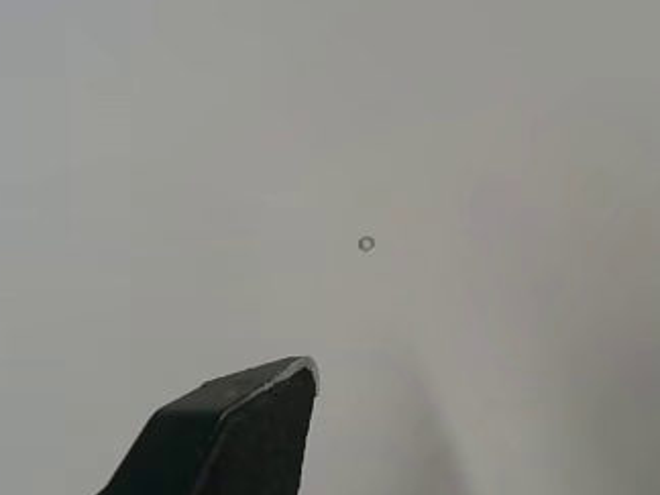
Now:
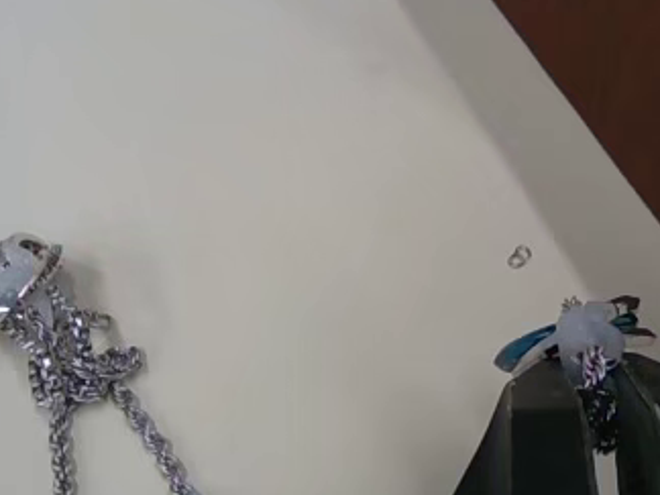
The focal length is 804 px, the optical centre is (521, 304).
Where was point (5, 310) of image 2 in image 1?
out of view
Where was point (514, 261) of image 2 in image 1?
out of view
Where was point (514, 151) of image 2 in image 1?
out of view
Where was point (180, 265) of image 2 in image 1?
out of view
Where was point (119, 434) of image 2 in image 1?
out of view
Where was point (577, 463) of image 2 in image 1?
on the gripper
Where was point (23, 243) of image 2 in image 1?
out of view
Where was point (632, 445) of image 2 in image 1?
on the gripper
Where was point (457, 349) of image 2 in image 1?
out of view
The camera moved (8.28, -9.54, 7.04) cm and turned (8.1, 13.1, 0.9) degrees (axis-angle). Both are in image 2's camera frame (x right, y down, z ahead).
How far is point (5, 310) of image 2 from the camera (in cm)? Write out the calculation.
In image 1: out of view, so can't triangulate
Depth by eye ≈ 13.4 cm
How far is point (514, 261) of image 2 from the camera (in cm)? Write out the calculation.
In image 1: out of view, so can't triangulate
Depth by eye ≈ 15.7 cm
